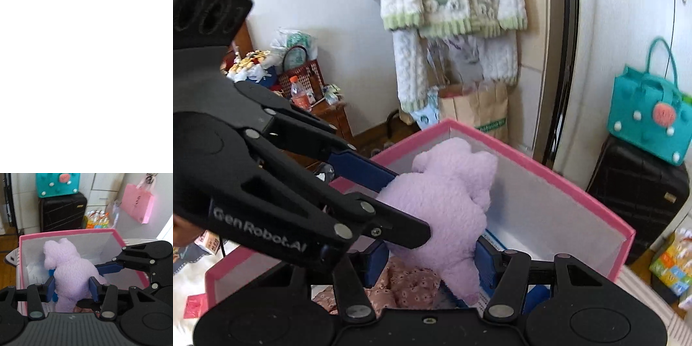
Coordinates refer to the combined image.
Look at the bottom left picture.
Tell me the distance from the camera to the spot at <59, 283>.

approx. 14.2 centimeters

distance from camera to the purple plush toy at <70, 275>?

approx. 14.5 centimeters

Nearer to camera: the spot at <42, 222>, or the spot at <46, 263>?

the spot at <46, 263>

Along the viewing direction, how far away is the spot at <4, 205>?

approx. 88.8 centimeters

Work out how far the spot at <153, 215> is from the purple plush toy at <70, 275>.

approx. 94.1 centimeters

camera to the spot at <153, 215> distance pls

approx. 81.5 centimeters

